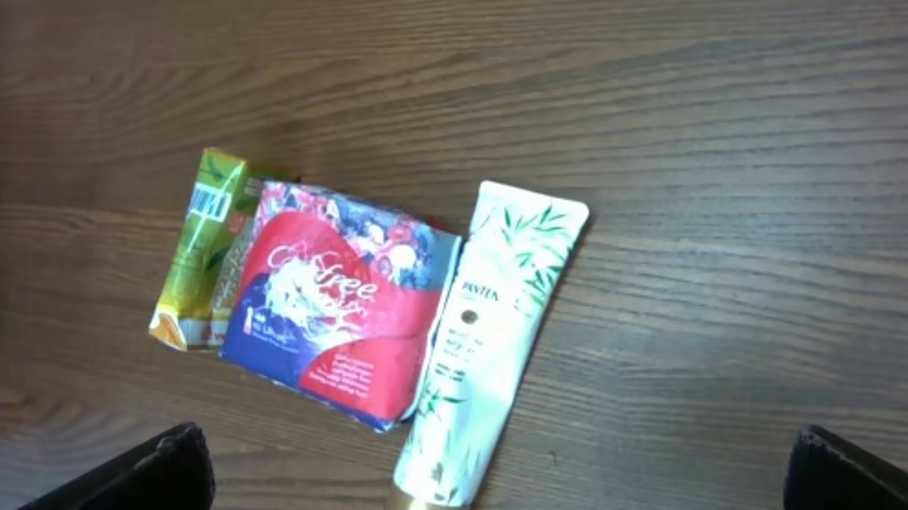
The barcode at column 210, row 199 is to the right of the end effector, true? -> no
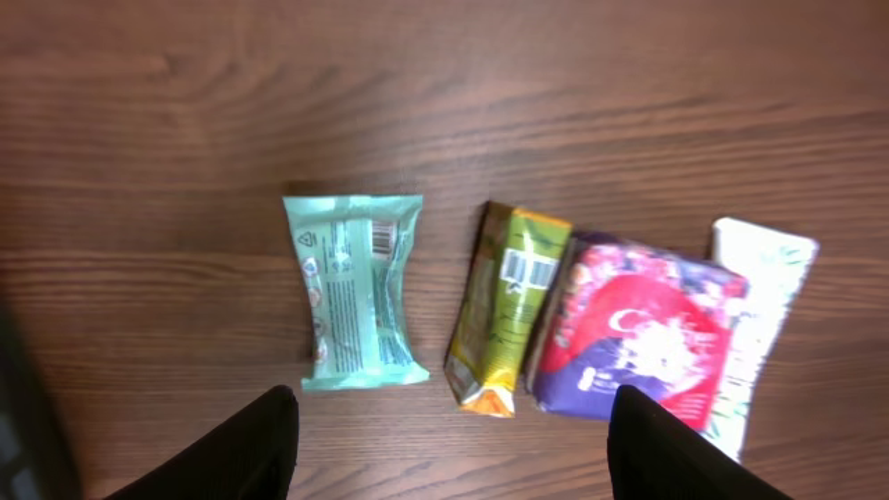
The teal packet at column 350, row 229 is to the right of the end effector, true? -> no
